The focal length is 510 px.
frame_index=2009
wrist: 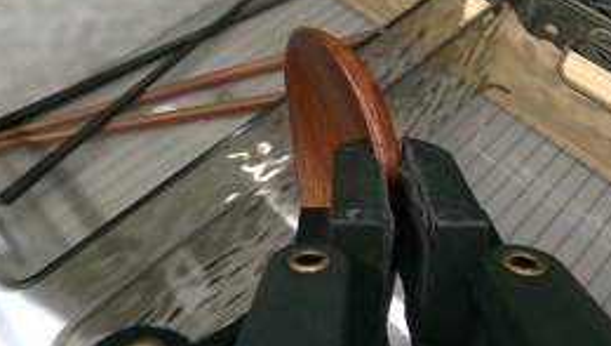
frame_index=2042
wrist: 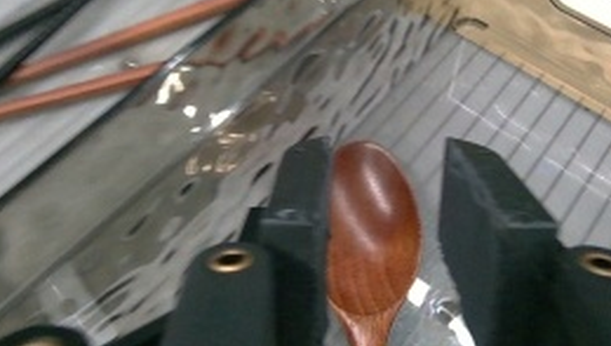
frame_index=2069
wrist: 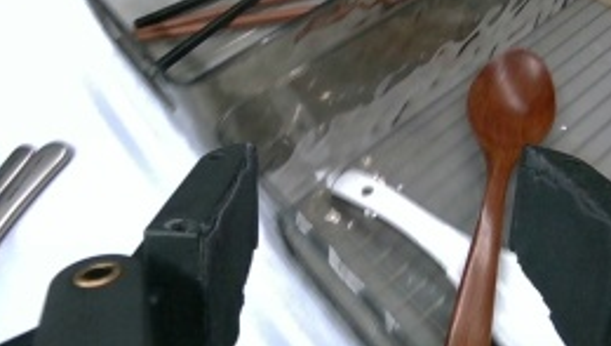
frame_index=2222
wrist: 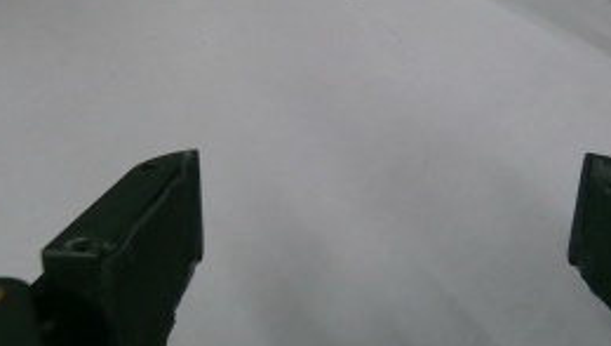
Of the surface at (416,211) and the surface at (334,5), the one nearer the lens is the surface at (416,211).
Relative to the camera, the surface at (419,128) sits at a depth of 0.164 m.
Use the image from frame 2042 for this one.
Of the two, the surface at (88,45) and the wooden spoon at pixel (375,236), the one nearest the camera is the wooden spoon at pixel (375,236).
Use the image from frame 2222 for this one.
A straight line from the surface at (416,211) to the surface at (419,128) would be 0.031 m long.
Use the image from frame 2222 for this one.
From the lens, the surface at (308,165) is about 0.161 m away.
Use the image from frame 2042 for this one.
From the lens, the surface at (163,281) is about 0.171 m away.
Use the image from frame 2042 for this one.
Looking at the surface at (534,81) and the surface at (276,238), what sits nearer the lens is the surface at (276,238).
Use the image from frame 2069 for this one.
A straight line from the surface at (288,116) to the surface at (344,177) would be 0.051 m long.
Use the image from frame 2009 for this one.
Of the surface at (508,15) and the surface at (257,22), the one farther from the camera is the surface at (257,22).
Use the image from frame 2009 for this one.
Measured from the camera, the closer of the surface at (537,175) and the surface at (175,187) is the surface at (175,187).
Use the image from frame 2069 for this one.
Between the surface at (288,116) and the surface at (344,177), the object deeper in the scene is the surface at (344,177).
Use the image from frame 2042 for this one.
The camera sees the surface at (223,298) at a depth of 0.064 m.
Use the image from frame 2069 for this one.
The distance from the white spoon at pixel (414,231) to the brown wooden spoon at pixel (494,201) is 0.036 m.
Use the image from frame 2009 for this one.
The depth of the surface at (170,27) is 0.340 m.
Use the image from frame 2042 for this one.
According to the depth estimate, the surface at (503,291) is 0.072 m from the camera.
